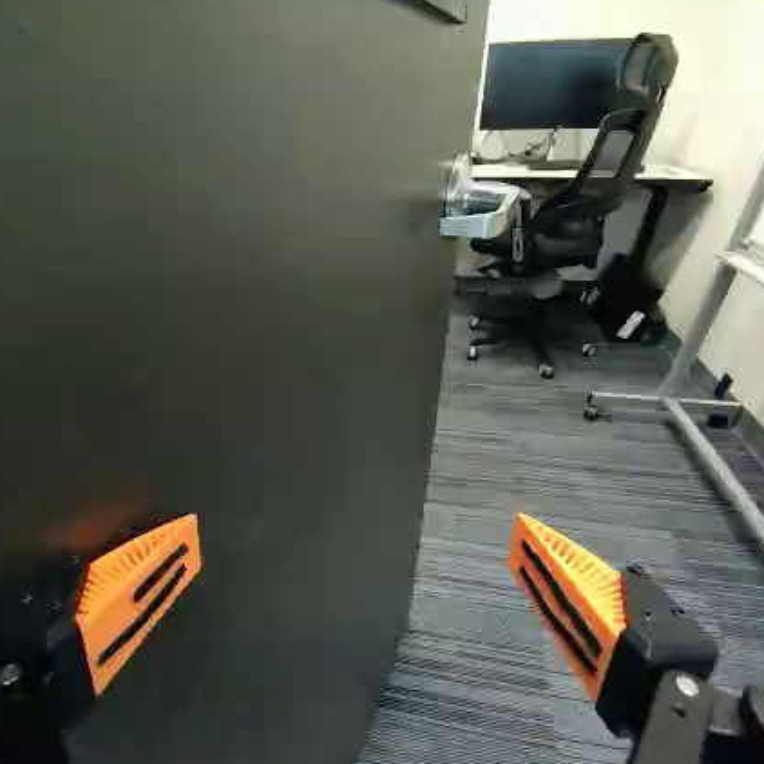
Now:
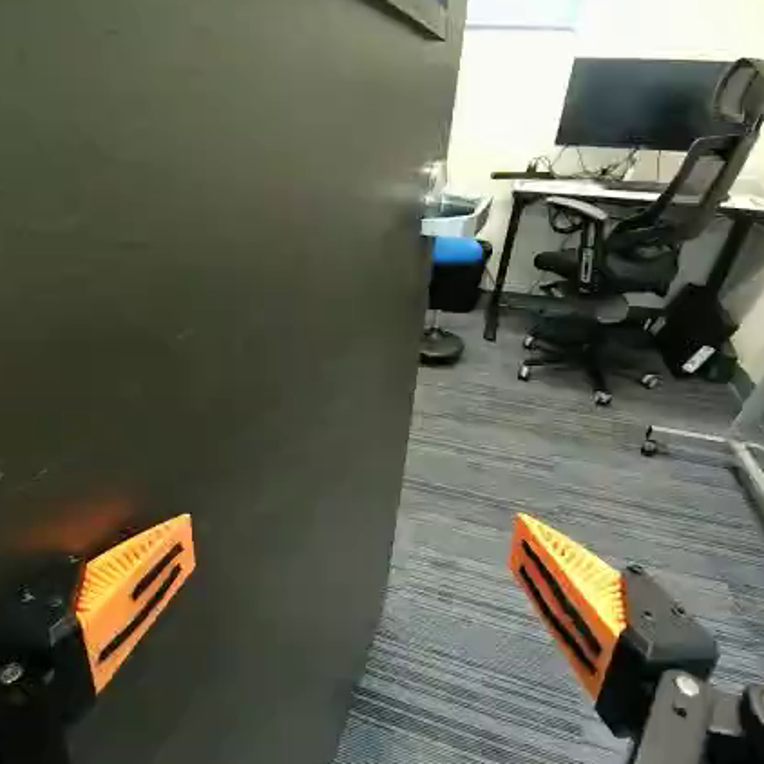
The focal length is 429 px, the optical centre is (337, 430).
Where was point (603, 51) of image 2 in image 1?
[513, 36]
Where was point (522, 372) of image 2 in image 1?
[470, 352]
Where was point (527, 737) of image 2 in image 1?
[497, 698]
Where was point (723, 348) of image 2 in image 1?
[652, 312]
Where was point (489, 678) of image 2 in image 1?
[457, 647]
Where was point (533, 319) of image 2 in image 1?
[476, 301]
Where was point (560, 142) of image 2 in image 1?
[484, 127]
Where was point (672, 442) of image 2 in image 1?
[612, 405]
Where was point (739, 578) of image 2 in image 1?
[682, 525]
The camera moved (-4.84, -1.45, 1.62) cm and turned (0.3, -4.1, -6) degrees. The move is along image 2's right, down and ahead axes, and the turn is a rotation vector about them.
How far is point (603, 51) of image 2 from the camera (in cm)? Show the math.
In image 1: (513, 36)
Lens distortion: too large to triangulate
Depth ≈ 216.5 cm
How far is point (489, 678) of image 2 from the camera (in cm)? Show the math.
In image 1: (457, 647)
Lens distortion: small
Without the rotation = (457, 647) rotated by (-0.3, 4.1, 6) degrees = (467, 668)
Shift in x = 467 - 489 = -22 px
Pixels from centre = 467 - 337 = 130 px
Depth = (focal length · move right - pixels from centre · move ahead) / shift = (429 · (-4.84) - 130 · 1.62) / (-22) = (-2076.36 - 210.6) / (-22) = -2286.96 / (-22) = 104.0 cm
